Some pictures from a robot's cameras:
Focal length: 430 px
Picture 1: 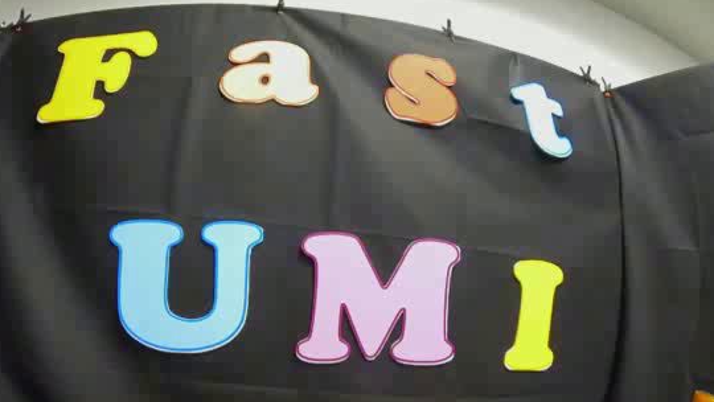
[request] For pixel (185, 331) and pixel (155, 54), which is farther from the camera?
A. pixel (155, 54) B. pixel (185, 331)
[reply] A
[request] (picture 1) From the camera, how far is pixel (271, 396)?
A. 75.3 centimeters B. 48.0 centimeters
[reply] A
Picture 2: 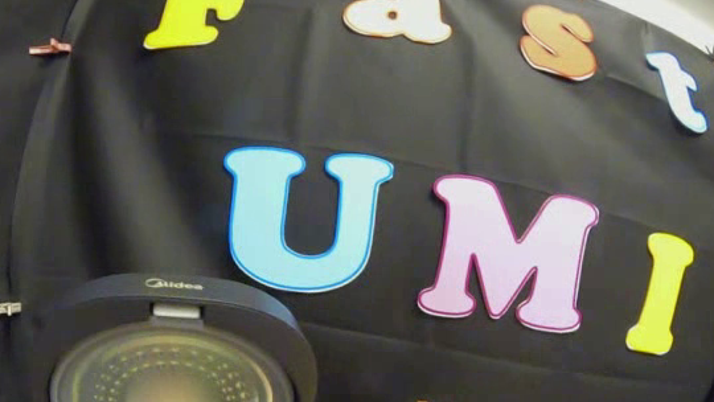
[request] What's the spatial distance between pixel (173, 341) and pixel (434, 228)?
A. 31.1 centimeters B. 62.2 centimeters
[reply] B
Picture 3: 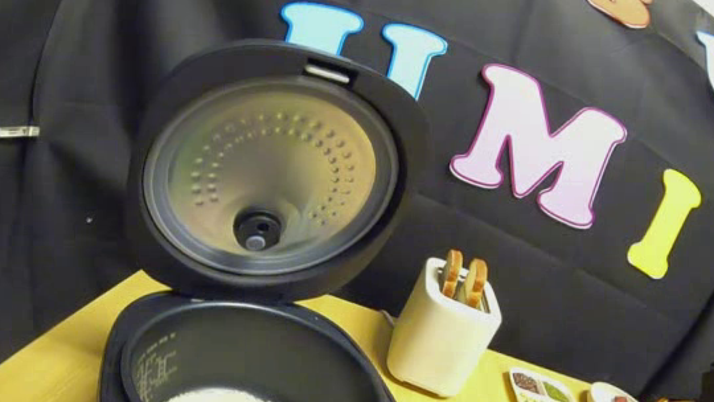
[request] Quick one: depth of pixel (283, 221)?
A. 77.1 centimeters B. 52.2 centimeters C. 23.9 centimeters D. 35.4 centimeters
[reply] D
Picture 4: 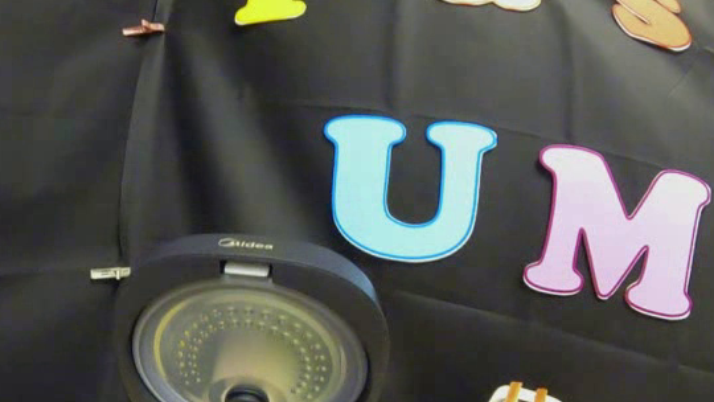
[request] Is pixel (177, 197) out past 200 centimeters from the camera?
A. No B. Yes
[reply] A
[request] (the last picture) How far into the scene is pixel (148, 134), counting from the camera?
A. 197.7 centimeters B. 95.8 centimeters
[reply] B
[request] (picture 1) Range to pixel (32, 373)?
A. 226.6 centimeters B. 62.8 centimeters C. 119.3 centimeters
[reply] B
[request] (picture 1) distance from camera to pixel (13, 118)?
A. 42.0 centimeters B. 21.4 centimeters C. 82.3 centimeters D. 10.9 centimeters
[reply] C
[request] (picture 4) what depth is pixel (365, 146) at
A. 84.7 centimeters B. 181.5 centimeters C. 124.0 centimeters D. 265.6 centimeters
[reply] A
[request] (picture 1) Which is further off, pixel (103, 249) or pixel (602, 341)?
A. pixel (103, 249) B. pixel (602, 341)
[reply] B
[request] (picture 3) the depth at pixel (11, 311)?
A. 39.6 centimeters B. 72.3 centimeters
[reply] B
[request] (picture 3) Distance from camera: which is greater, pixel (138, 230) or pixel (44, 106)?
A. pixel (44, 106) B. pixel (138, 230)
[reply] A
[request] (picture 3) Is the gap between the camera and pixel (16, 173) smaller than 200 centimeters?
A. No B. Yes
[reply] B
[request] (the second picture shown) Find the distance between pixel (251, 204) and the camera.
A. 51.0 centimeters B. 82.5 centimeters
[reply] B
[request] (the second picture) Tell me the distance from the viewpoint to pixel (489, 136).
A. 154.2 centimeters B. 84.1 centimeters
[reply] B
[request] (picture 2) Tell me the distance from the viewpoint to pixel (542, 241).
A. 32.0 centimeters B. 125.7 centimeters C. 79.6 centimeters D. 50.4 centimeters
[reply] C
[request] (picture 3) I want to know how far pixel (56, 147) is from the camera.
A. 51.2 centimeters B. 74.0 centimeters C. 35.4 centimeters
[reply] B
